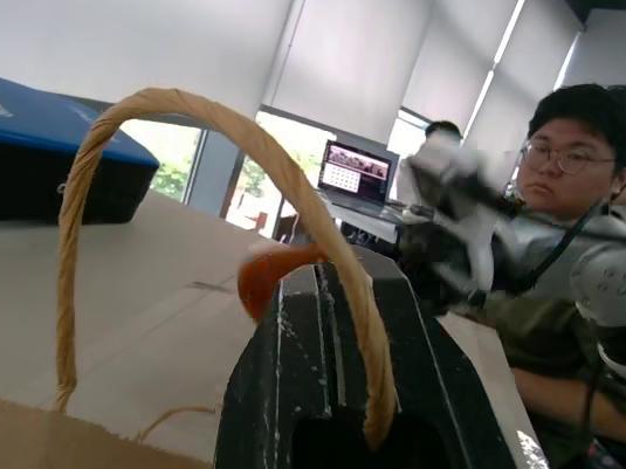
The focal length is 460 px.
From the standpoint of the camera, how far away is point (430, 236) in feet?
0.978

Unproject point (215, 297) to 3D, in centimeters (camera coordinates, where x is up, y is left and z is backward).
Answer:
(-7.4, 11.3, -53.1)

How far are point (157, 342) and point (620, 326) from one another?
37.8cm

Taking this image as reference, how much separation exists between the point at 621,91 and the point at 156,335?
936 millimetres

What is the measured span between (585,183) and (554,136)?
10.6 centimetres

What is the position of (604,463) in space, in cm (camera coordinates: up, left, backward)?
(-44.2, -55.9, -89.9)

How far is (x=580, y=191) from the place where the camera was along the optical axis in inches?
35.09

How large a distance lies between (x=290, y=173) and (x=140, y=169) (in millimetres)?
602

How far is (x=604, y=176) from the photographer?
0.885 meters

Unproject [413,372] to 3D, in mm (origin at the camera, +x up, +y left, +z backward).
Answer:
(-18, -13, -61)

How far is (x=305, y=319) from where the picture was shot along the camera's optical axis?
66 millimetres

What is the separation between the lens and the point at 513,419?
48.8 centimetres

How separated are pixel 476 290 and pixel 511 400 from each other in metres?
0.330

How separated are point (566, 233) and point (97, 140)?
0.336 meters

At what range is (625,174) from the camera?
0.894m

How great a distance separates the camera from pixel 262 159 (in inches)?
2.52

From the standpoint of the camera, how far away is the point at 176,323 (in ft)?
1.460

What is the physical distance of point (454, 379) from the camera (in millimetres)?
62
